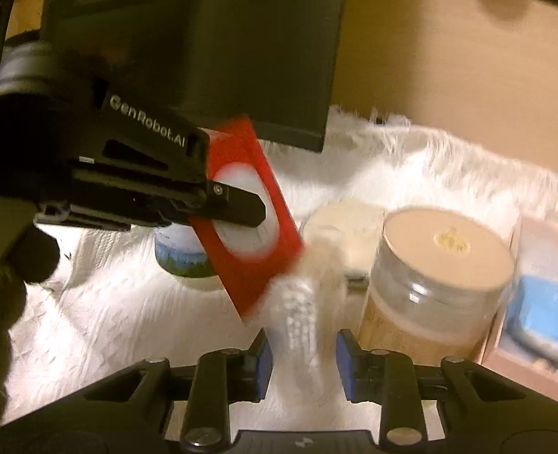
Operator: What is the distance between the camera and the spot at pixel <37, 300>, in centimeters? A rough figure will do.
Robot: 22 cm
Operator: Tell which is farther away: the spot at pixel <543, 300> or the spot at pixel <500, 68>.
Robot: The spot at pixel <500, 68>
Operator: Tell me the distance from the camera to the spot at pixel <370, 233>. Answer in centimeters. A rough figure will do.
Robot: 27 cm
Operator: At what distance from the camera does the spot at pixel <350, 85> appear, in centimeters? A rough figure will do.
Robot: 39 cm
Operator: Identify whichever of the spot at pixel <402, 347> and the spot at pixel <112, 94> lies farther from the camera.
Robot: The spot at pixel <402, 347>
Operator: Distance from the spot at pixel <350, 85> to the spot at pixel <112, 94>, in centimeters? A rough figure will do.
Robot: 36 cm
Operator: Straight-line distance, the spot at pixel <543, 300> to the spot at pixel <370, 233>, in centimeters? A rough figure will do.
Robot: 15 cm
